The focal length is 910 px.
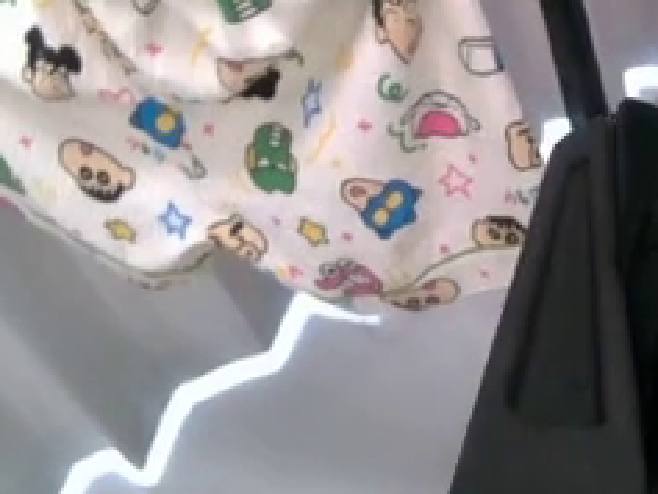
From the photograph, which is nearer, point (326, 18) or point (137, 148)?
point (326, 18)

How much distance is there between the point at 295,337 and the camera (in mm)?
1501

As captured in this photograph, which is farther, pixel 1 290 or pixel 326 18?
pixel 1 290

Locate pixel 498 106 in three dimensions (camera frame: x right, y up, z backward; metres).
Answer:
(0.106, 0.088, -0.555)

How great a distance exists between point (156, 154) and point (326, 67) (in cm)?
16.0

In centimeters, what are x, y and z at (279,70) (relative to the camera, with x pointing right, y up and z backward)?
(-2.8, 10.7, -56.0)

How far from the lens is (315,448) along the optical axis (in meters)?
1.378

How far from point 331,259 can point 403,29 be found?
0.637 feet

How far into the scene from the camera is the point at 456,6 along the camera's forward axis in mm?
508

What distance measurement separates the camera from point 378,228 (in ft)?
2.032

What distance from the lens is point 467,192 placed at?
0.596 meters

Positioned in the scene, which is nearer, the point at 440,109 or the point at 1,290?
the point at 440,109

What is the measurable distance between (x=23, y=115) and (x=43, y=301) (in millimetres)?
572

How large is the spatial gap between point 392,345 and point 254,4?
1006 millimetres

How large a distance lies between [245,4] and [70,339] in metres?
0.832

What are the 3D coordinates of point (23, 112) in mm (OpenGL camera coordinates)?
(-199, 92, -659)

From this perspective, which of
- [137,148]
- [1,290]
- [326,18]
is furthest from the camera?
[1,290]

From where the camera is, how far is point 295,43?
525mm

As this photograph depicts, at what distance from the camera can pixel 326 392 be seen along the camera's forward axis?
1.438 meters

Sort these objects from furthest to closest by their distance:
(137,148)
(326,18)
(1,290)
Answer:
(1,290) → (137,148) → (326,18)

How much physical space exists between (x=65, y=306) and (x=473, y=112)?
791 mm

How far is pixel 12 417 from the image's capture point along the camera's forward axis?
4.129 ft

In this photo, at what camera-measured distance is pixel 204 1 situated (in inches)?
20.08
